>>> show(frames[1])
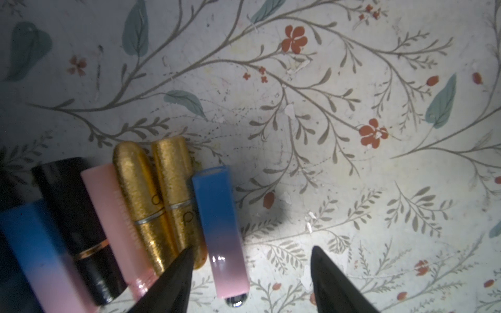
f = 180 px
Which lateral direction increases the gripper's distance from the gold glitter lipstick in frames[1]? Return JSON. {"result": "right"}
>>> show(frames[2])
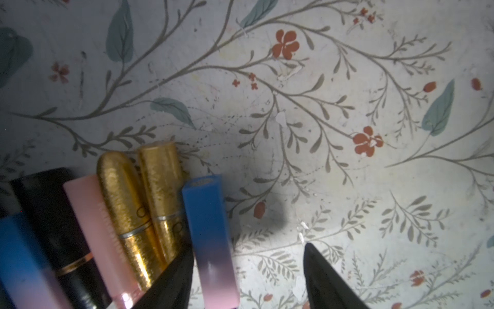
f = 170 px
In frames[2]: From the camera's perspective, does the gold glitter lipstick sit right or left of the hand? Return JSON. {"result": "left"}
